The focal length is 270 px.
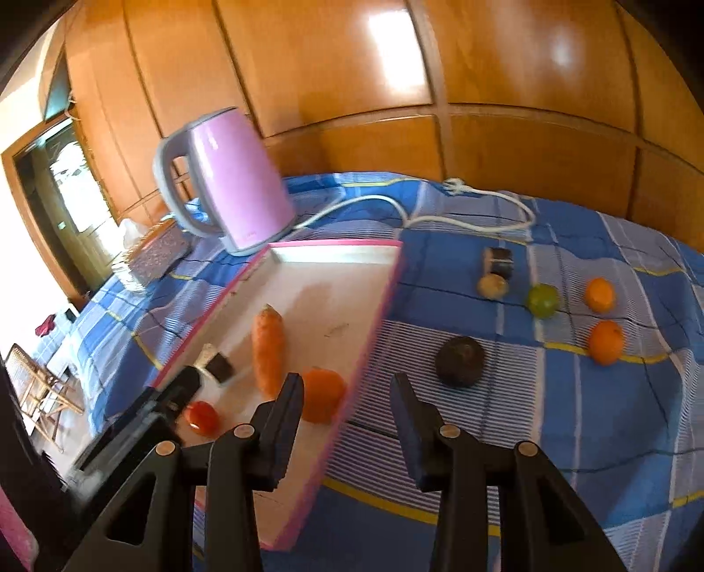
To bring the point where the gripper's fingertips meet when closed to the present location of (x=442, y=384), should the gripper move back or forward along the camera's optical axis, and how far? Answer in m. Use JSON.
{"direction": "forward", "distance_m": 0.059}

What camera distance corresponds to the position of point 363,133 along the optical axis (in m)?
0.42

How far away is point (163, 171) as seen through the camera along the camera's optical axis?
27.3cm

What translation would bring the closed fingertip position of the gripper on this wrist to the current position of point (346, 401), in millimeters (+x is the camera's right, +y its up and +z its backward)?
(-1, -24, -35)

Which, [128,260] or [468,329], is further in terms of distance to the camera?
[128,260]

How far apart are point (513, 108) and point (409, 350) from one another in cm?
41.3

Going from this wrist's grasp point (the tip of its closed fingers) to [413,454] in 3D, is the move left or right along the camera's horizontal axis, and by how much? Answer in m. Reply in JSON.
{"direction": "right", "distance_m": 0.020}

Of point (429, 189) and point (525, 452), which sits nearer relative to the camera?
point (525, 452)

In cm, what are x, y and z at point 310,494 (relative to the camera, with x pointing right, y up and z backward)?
(-2.1, -11.0, -13.0)

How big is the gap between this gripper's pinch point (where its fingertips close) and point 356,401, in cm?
6.9

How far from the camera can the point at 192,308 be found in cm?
33.8

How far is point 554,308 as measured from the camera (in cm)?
19.3

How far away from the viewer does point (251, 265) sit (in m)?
0.33

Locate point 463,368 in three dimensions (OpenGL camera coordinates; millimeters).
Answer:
(83, -43, -175)

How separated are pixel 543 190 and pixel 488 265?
0.28 meters

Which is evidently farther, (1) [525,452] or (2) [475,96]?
(2) [475,96]

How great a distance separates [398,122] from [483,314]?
36.2cm

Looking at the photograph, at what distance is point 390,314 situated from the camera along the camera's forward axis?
25.2 cm

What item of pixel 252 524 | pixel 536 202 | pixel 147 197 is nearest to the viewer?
pixel 252 524

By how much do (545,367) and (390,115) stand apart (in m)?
0.44

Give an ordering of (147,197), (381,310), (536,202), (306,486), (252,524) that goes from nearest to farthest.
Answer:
(252,524) → (306,486) → (381,310) → (536,202) → (147,197)

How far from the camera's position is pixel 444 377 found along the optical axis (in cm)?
18.0

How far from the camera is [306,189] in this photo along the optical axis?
1.715 feet

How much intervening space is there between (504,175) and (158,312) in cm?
62.6

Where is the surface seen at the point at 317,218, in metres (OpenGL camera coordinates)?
(-0.048, 0.148, -0.437)

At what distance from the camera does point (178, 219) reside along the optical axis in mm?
324

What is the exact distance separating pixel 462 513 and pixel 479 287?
9.43 inches
